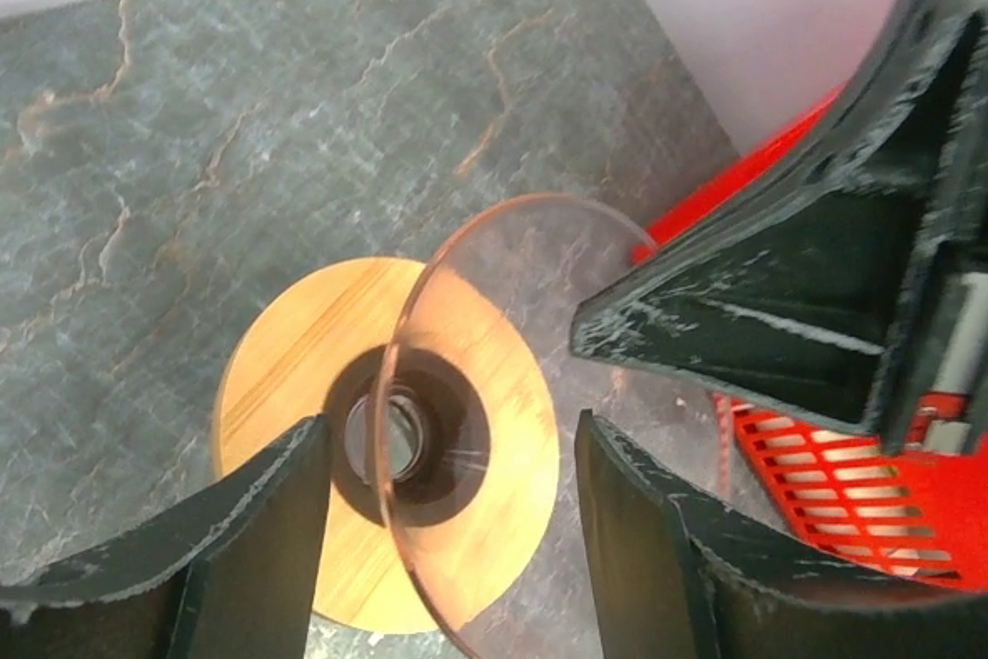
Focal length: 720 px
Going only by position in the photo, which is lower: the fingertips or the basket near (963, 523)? The basket near (963, 523).
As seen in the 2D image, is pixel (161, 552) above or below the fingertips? Below.
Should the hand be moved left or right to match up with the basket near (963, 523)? Right.
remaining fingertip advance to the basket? 9.9 cm.
